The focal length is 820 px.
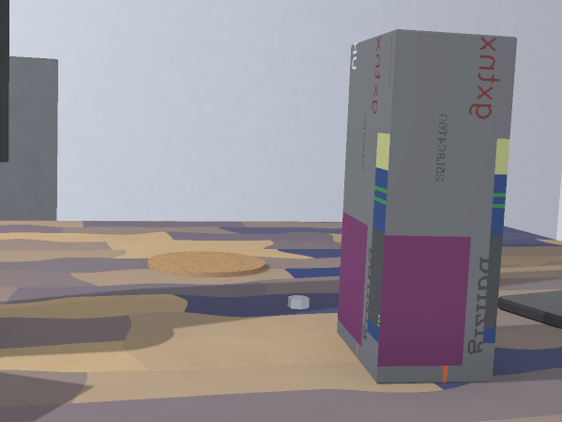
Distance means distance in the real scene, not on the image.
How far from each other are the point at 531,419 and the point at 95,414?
0.190m

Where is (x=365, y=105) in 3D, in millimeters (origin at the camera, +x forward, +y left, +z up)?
(436, -45, 56)

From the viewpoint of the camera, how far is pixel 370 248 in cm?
41.8

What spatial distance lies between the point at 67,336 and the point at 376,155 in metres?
0.204

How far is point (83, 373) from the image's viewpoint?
0.402 meters

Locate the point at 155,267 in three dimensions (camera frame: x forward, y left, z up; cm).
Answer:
(66.5, 10.1, -4.6)

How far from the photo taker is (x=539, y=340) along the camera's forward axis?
493mm

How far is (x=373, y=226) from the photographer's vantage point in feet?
1.352

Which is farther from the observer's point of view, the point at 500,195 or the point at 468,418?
the point at 500,195

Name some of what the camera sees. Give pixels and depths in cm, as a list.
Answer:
- coaster (206,264): 67.8 cm
- nut (298,302): 54.9 cm
- box (425,204): 39.3 cm

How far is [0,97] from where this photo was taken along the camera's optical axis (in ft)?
1.759

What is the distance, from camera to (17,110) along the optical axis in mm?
2236

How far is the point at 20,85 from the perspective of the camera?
7.315 feet

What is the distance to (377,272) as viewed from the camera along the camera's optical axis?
403 mm

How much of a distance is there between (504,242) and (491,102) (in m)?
0.534

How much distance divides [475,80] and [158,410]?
0.693ft
